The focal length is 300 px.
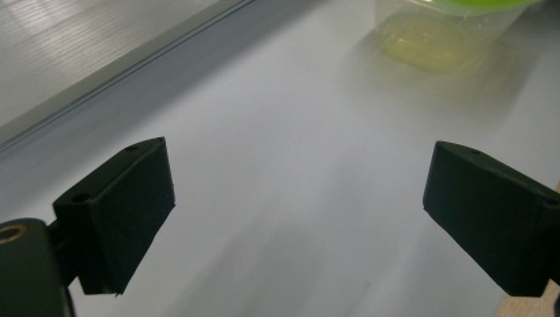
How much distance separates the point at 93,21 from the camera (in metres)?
0.213

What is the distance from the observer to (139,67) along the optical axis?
206 millimetres

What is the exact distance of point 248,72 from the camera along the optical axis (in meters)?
0.205

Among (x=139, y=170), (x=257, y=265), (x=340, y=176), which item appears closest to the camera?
(x=139, y=170)

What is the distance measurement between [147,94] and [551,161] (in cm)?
24.5

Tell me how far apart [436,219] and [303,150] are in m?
0.087

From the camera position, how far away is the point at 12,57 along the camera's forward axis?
19.2 cm

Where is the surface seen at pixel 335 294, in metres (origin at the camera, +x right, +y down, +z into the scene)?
(0.024, 0.059, 0.127)

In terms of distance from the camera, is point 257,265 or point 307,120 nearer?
point 257,265

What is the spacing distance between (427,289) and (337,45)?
171 mm

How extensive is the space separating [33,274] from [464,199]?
101mm

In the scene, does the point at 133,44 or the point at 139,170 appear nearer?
the point at 139,170

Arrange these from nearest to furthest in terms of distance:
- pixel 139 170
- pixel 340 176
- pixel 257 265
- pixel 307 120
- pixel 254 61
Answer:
pixel 139 170, pixel 257 265, pixel 340 176, pixel 307 120, pixel 254 61

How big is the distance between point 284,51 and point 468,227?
0.573 feet

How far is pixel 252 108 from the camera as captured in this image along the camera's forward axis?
0.187 meters

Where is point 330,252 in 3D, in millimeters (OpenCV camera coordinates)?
(24, 44, 137)

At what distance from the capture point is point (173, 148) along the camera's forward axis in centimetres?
17.0

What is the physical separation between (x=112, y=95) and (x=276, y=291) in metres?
0.161

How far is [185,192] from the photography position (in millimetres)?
154

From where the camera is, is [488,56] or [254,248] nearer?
[254,248]

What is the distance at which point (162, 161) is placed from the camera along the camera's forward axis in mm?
92

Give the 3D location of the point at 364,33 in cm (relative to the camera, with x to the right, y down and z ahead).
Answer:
(6.6, -9.7, 22.9)

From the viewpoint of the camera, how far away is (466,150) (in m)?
0.089
